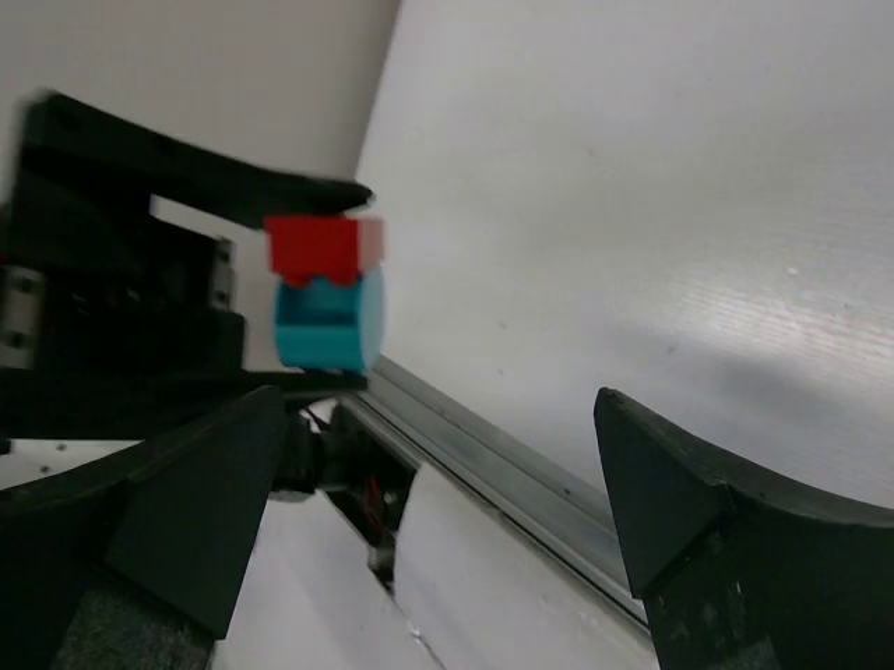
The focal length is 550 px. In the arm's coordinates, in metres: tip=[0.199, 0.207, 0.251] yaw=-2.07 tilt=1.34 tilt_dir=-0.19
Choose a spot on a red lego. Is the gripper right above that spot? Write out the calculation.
Red lego: pixel (333, 247)
Spot straight below the gripper: (806, 454)
Gap right in the image ≈ -0.042 m
Gap up in the image ≈ 0.059 m
Image right, in the arm's axes = (cos(yaw), sin(yaw)) = (cos(-2.07), sin(-2.07)) = (-0.479, -0.878)
Image up, in the arm's axes = (-sin(yaw), cos(yaw)) = (0.878, -0.479)
Move = gap right × image right + gap up × image up = -0.042 × (-0.479, -0.878) + 0.059 × (0.878, -0.479) = (0.072, 0.009) m
Goal = tip + move = (0.199, 0.207) + (0.072, 0.009) = (0.271, 0.216) m
Distance to move = √(0.072² + 0.009²) = 0.073 m
Lined up (within 0.02 m)? 0.073 ≥ 0.02, so no
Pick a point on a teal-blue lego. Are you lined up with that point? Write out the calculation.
Teal-blue lego: pixel (327, 327)
Spot straight below the gripper: (806, 454)
Gap right in the image ≈ -0.056 m
Gap up in the image ≈ 0.034 m
Image right, in the arm's axes = (cos(yaw), sin(yaw)) = (cos(-2.07), sin(-2.07)) = (-0.479, -0.878)
Image up, in the arm's axes = (-sin(yaw), cos(yaw)) = (0.878, -0.479)
Move = gap right × image right + gap up × image up = -0.056 × (-0.479, -0.878) + 0.034 × (0.878, -0.479) = (0.057, 0.033) m
Goal = tip + move = (0.199, 0.207) + (0.057, 0.033) = (0.256, 0.240) m
Distance to move = √(0.057² + 0.033²) = 0.066 m
Lined up (within 0.02 m)? 0.066 ≥ 0.02, so no
